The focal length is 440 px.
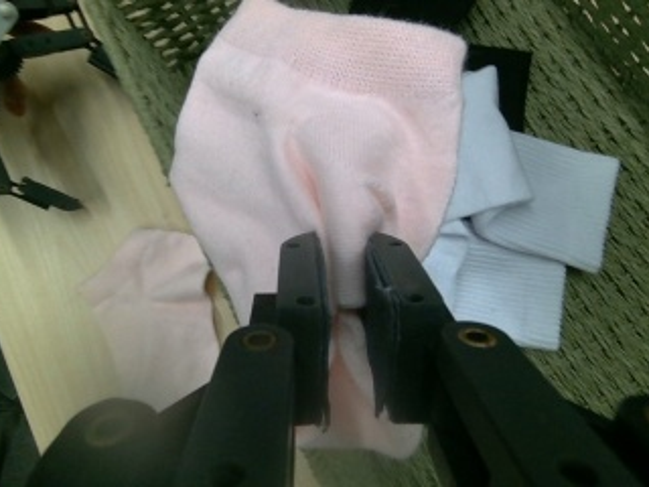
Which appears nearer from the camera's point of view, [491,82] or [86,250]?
[491,82]

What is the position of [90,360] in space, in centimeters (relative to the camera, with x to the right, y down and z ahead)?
(-16.0, 8.0, 29.1)

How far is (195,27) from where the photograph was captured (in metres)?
0.281

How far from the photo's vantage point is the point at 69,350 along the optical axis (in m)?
0.294

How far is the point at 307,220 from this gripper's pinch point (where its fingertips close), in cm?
1.6

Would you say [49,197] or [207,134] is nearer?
[207,134]

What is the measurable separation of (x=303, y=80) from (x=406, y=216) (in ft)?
0.162

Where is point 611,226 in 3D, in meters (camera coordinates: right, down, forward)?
(0.167, -0.010, 0.265)

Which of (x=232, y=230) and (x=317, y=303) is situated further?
(x=232, y=230)

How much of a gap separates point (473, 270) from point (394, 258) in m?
0.181

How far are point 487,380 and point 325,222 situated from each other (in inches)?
2.50

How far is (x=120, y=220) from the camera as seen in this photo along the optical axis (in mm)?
304

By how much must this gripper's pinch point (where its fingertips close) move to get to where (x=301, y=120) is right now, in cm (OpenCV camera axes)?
(-0.9, -4.0, 0.7)

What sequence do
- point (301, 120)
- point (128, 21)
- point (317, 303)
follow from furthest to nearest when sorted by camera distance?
point (128, 21), point (301, 120), point (317, 303)

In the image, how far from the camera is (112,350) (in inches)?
11.41

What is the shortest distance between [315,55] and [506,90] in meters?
0.194

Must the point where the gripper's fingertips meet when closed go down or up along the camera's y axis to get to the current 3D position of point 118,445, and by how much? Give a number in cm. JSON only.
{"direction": "down", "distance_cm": 1.8}

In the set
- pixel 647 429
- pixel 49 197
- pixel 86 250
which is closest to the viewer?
pixel 647 429

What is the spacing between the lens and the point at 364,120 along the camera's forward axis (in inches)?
4.69

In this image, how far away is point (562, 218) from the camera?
0.255 metres

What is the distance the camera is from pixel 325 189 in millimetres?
114

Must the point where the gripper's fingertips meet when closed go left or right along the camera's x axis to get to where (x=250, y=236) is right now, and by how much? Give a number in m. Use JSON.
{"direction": "left", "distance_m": 0.026}

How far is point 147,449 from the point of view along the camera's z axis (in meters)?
0.052

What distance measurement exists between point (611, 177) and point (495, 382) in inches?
9.78

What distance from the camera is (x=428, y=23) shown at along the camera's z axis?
0.923 ft

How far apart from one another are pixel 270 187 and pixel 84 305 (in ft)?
0.774

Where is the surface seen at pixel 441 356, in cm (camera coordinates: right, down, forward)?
(1.9, 1.8, 7.2)
